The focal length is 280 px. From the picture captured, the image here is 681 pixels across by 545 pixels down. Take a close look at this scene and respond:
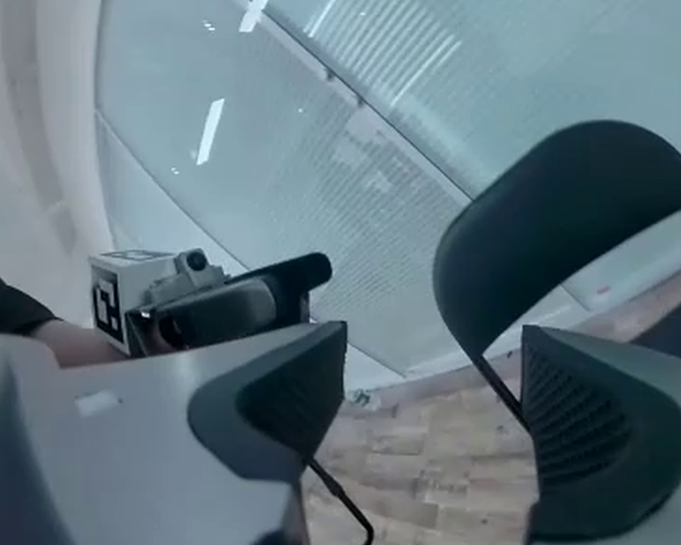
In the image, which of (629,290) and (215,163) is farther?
(215,163)

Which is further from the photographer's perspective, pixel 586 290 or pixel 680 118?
pixel 586 290

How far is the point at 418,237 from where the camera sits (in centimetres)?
89.8

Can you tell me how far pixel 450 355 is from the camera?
1324mm

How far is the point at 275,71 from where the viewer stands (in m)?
0.698

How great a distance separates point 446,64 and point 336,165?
44.0cm

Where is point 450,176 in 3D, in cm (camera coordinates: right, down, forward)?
(29.2, -25.7, 69.6)

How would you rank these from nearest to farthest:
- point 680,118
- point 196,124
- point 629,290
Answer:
point 680,118 → point 629,290 → point 196,124

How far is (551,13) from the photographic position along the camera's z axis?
0.307 m

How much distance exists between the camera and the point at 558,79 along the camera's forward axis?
0.397 metres

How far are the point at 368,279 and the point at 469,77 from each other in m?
0.832

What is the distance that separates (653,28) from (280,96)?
3.306ft

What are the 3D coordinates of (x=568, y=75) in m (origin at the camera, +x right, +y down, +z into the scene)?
(0.486, -0.423, 0.379)

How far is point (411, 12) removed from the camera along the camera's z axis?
0.443 meters

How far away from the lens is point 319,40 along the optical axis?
0.581 meters

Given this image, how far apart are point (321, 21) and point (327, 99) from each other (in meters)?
0.208

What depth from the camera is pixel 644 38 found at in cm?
22.2

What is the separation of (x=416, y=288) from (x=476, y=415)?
56.8 centimetres

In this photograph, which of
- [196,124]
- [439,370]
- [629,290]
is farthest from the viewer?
[439,370]

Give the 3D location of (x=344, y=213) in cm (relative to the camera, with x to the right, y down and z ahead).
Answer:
(0.8, -19.4, 95.9)

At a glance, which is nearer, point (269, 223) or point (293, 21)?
point (293, 21)

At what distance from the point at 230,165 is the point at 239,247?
458mm

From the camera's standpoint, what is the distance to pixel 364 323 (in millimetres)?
1426
